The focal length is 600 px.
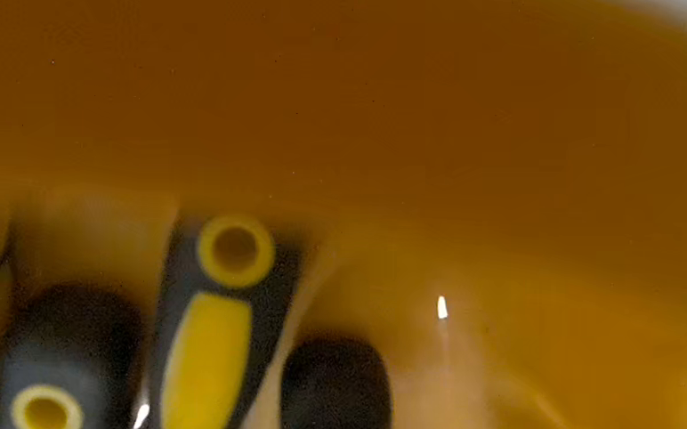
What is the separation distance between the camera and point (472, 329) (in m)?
0.09

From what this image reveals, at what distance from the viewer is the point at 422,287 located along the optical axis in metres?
0.09

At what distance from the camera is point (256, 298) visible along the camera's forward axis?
0.07m

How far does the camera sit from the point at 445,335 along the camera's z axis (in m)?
0.09

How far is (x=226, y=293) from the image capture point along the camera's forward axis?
0.07 metres

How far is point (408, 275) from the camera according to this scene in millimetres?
87

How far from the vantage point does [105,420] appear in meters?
0.08

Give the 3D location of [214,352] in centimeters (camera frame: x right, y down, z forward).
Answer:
(-1.6, 1.6, 7.4)

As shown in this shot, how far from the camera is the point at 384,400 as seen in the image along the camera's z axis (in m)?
0.08

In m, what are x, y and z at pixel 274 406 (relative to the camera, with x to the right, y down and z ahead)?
(-0.011, 0.027, 0.092)

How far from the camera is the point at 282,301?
0.07 m

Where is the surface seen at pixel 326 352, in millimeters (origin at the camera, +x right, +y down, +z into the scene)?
(-3, 18, 86)
